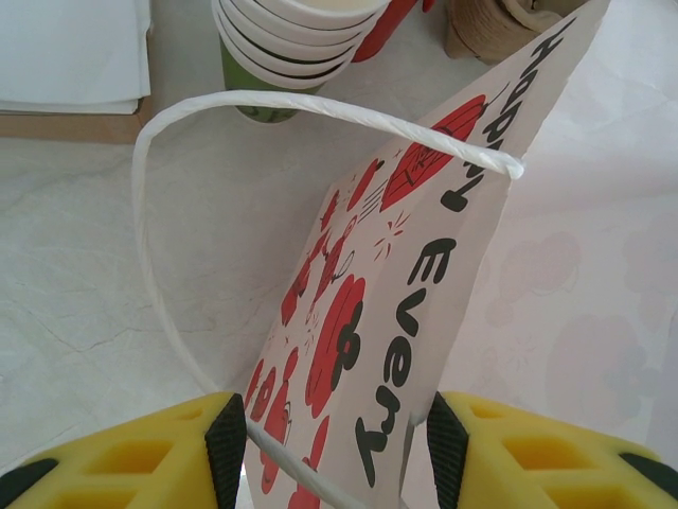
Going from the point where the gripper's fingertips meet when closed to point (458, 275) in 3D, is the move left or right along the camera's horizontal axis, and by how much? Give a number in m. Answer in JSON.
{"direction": "right", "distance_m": 0.029}

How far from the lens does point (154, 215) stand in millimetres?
315

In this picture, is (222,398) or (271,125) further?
(271,125)

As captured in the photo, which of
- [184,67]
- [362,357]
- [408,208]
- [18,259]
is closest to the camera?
[362,357]

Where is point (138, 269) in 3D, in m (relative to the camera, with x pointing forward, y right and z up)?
(0.309, -0.145, -0.010)

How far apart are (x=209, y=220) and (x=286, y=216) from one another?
62 mm

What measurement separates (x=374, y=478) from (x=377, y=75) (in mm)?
360

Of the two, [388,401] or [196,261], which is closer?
[388,401]

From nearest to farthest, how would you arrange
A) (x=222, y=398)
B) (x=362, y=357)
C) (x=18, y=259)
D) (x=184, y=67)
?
(x=222, y=398) < (x=362, y=357) < (x=18, y=259) < (x=184, y=67)

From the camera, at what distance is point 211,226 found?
0.327m

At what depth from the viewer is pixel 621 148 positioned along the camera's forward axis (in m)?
0.187

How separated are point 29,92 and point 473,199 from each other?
263 mm

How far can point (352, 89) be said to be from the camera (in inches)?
14.62

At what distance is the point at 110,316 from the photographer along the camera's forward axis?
301 millimetres

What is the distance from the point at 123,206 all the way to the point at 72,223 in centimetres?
3.6

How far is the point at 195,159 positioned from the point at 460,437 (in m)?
0.305

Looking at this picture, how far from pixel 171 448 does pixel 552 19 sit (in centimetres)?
38.5

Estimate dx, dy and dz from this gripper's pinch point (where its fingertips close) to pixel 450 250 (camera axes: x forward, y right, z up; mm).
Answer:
(13, 29, 36)

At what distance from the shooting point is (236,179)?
33.5cm

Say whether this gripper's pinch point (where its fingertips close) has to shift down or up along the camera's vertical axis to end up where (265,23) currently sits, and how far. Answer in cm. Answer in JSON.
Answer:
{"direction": "up", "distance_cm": 14.7}

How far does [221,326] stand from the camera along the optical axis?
1.066 ft

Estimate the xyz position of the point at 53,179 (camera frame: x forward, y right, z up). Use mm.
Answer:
(295, -201, 55)

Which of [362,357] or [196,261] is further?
[196,261]

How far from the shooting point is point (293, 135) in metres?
0.352

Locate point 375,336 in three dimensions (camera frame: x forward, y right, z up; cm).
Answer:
(12.4, 1.3, -2.4)

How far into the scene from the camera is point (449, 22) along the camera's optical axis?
14.09 inches

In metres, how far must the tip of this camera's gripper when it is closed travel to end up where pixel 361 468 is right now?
0.019
